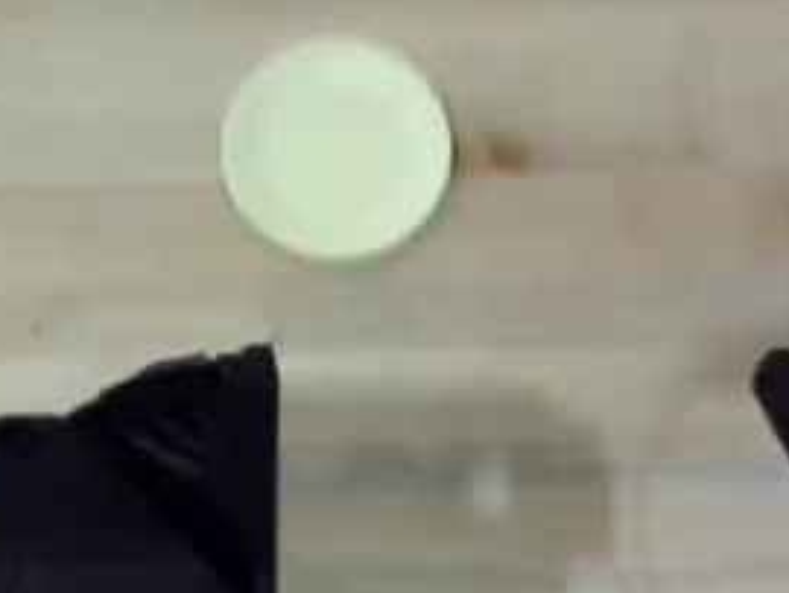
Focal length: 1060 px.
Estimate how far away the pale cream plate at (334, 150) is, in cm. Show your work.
Physical size: about 12.1 cm
Edge pixels: (254, 66), (420, 231)
Size in pixels = sqrt((420 - 254)^2 + (231 - 66)^2) = 234 px
Distance from the camera = focal length * physical size / size in pixels = 1060 * 12.1 / 234 = 54.8 cm
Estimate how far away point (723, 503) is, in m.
0.516
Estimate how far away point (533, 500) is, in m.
0.518
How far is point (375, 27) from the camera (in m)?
0.553
